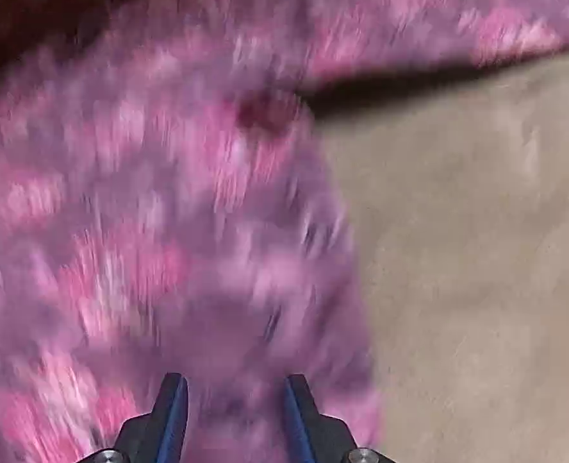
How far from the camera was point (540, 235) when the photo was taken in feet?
0.472

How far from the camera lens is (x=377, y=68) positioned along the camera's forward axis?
7.94 inches

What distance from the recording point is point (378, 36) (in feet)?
0.706

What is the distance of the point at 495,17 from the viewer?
0.681 feet

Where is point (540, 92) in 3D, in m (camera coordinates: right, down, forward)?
(0.145, -0.081, 0.178)

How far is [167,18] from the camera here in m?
0.312

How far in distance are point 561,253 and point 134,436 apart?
17.1cm

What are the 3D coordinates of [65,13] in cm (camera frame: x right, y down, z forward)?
(-31.3, -34.7, 46.8)

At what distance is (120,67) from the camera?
27.0 cm

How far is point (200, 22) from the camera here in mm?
285

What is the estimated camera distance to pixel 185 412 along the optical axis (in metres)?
0.104

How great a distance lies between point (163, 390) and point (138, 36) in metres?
0.313

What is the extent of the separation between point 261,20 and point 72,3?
401 mm

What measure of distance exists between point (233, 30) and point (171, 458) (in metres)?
0.270

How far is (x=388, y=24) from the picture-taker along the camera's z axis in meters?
0.221

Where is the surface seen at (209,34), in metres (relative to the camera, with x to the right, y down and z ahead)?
(-0.050, -0.149, 0.266)
